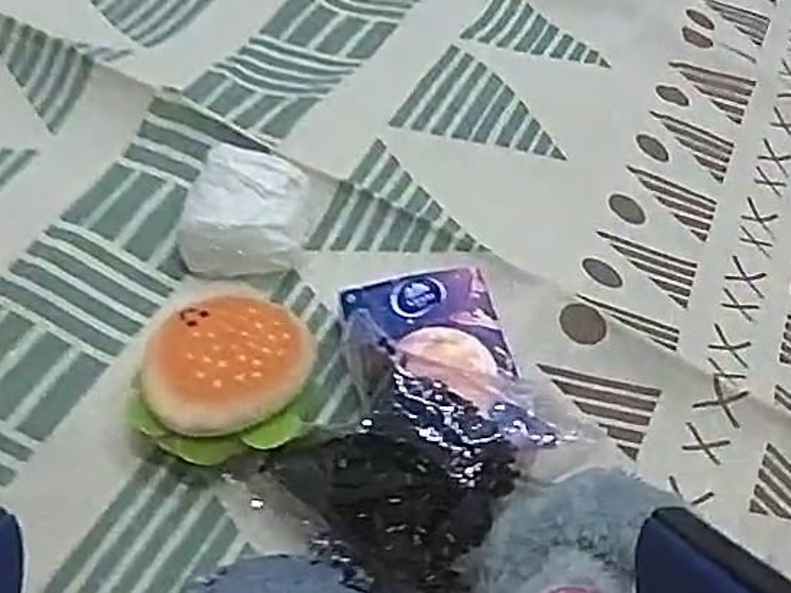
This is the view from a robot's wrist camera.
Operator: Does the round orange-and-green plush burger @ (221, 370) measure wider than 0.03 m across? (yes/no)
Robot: Yes.
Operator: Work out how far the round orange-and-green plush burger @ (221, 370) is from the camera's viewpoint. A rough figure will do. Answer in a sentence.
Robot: In camera coordinates, the round orange-and-green plush burger @ (221, 370) has a depth of 0.32 m.
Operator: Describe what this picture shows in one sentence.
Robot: A toy burger, a white wrapped item, a purple-and-blue printed box, a clear plastic bag with something dark in it and some fuzzy bluish-grey material sit on a patterned cloth.
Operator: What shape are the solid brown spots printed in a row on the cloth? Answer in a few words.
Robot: Round or oval
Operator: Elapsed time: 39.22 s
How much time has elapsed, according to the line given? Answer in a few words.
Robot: 39.22 s
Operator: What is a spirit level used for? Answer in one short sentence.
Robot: It is used to check whether a surface is perfectly horizontal or vertical.
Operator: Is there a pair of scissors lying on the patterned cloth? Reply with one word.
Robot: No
